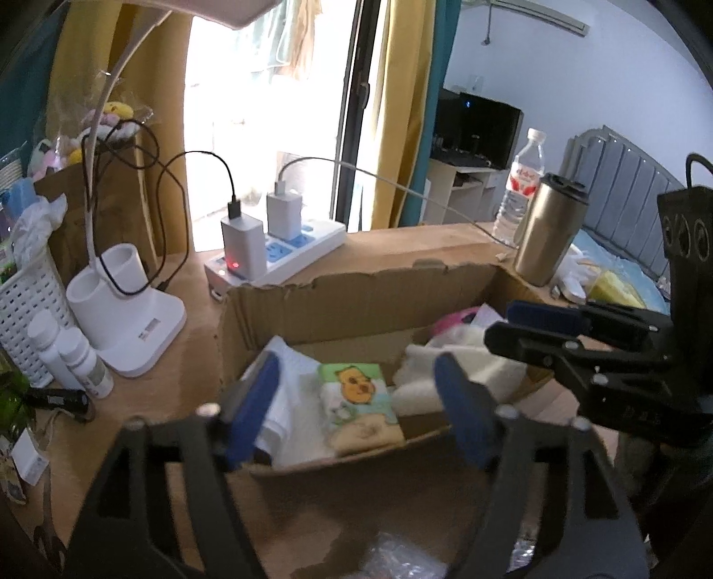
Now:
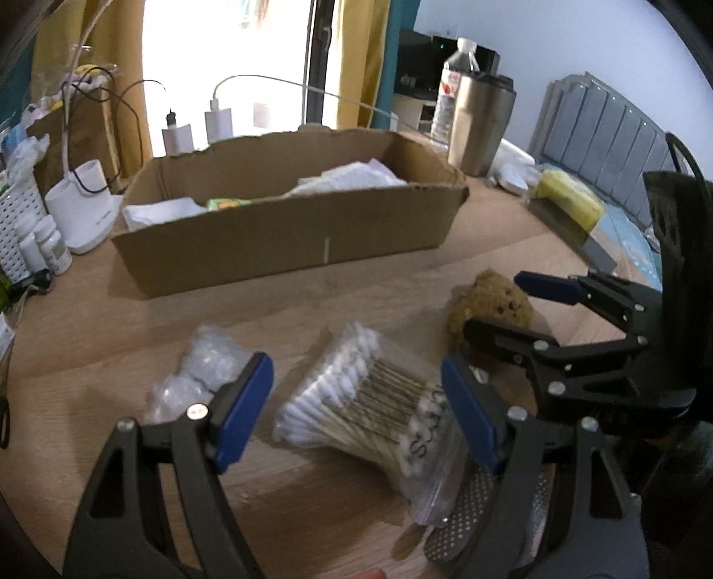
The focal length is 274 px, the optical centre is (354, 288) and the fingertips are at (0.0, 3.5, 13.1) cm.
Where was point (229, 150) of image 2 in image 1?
[333, 288]
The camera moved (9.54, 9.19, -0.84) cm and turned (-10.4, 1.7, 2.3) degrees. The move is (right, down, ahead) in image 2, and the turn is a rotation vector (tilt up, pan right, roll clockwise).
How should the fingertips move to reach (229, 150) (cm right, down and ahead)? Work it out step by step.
In image 1: (333, 288)
Lens distortion: too large to triangulate
Depth ~ 21.3 cm
Right of the camera ~ -11.7 cm
Down from the camera ~ -12.8 cm
Offset = (right, down, depth) - fingertips = (-11.7, -12.8, 21.3) - (0.0, 3.5, 13.1) = (-11.7, -16.3, 8.2) cm
Between the fingers? no
